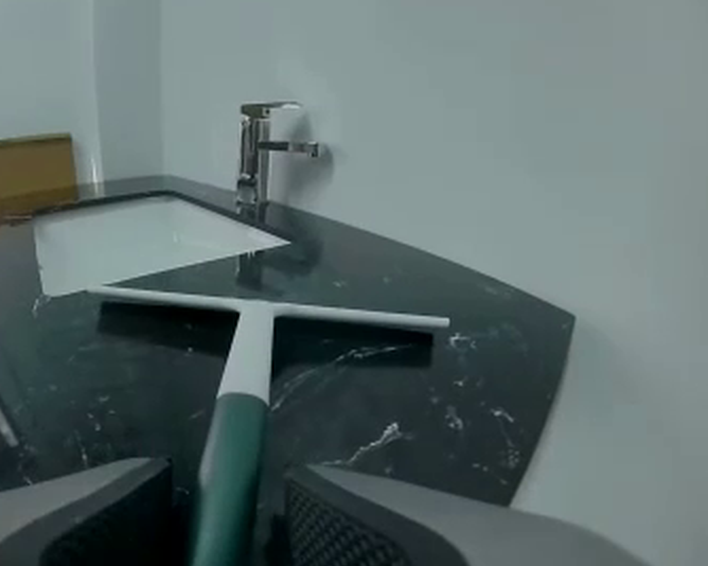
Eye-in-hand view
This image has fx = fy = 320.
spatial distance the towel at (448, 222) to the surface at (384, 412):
not in the image
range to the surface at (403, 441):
153 millimetres
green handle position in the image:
(234, 405)
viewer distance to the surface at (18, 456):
74 millimetres
